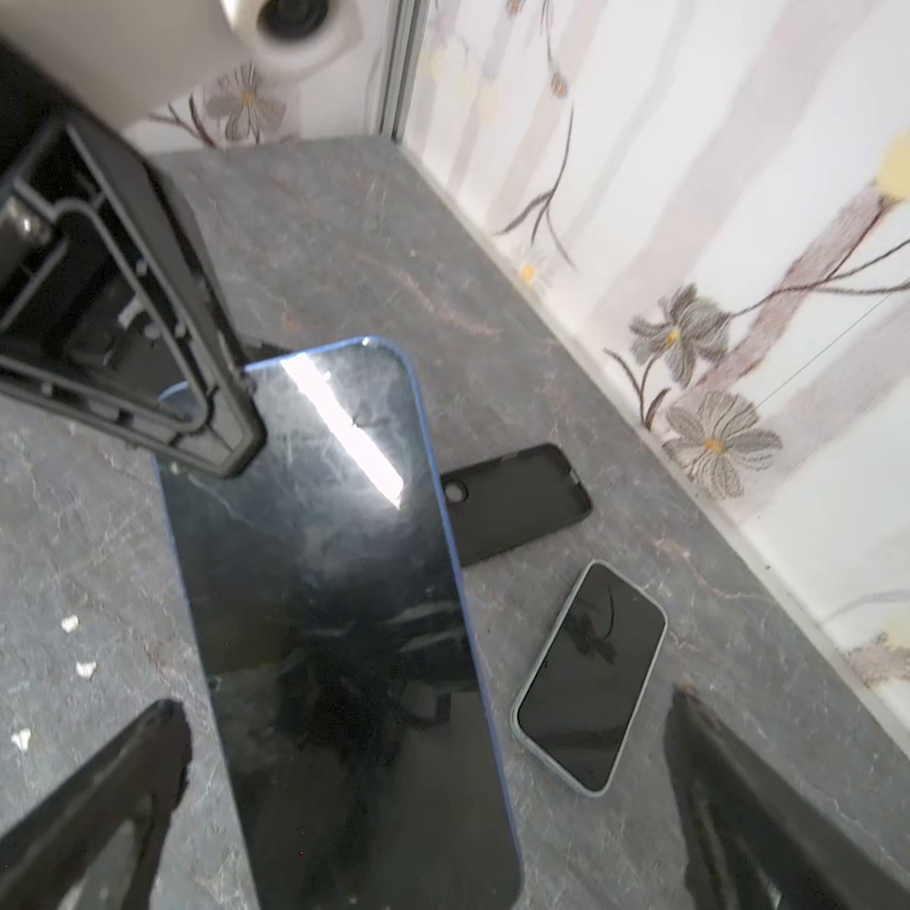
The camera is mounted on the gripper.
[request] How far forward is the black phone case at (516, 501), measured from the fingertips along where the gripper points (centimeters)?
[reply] ~31.2 centimeters
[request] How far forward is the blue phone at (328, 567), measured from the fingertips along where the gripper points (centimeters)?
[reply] ~4.1 centimeters
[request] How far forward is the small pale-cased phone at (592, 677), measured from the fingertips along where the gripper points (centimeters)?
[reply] ~19.6 centimeters
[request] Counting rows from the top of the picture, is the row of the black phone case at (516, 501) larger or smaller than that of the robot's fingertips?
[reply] smaller
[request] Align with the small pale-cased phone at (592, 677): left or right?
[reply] right
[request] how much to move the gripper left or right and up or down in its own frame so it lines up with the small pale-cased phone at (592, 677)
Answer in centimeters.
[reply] 12.7 centimeters to the right, 22.5 centimeters down
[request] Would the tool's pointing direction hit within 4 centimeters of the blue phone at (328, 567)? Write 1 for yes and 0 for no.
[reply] 1
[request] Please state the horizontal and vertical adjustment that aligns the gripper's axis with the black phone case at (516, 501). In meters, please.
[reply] 0.088 meters to the right, 0.161 meters down
